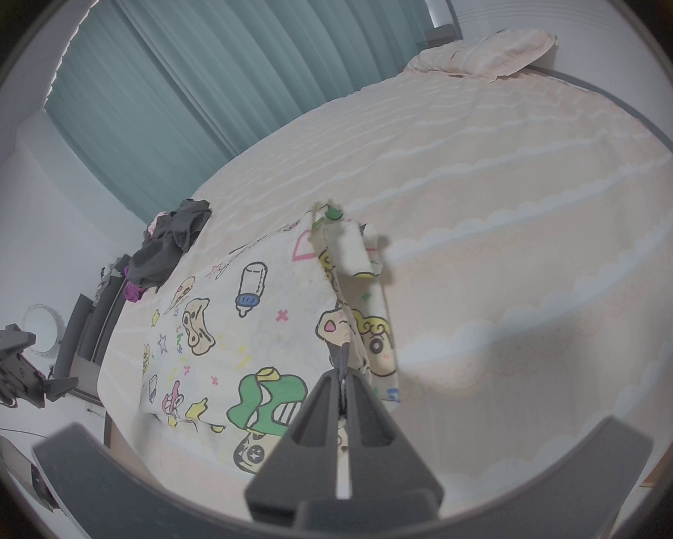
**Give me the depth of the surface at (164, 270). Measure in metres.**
The depth is 0.376 metres.

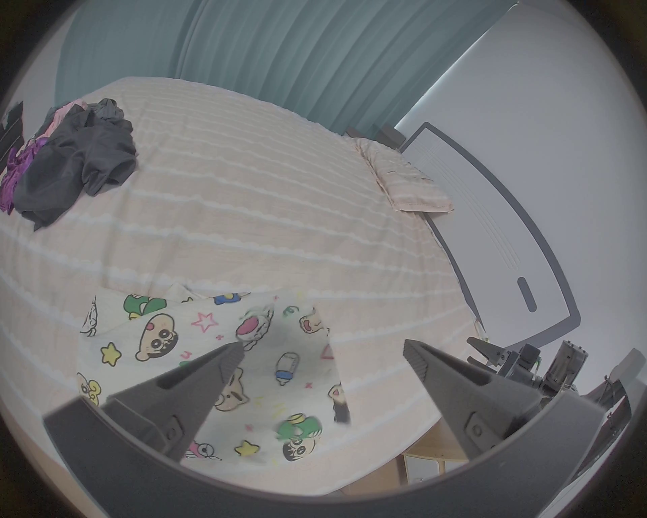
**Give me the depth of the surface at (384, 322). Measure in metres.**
The depth is 0.338 metres.

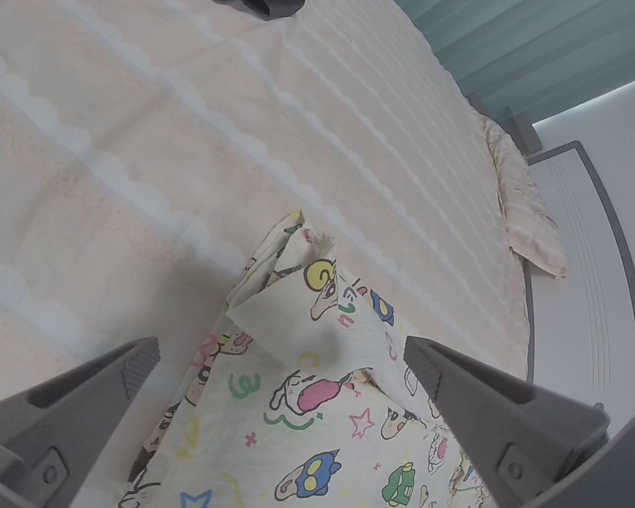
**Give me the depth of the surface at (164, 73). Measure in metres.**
The depth is 0.130 metres.

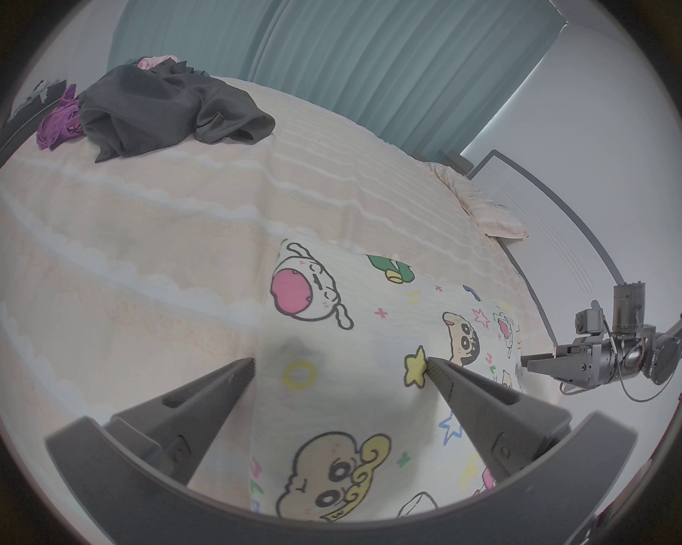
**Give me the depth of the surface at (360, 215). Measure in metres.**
The depth is 0.221 metres.

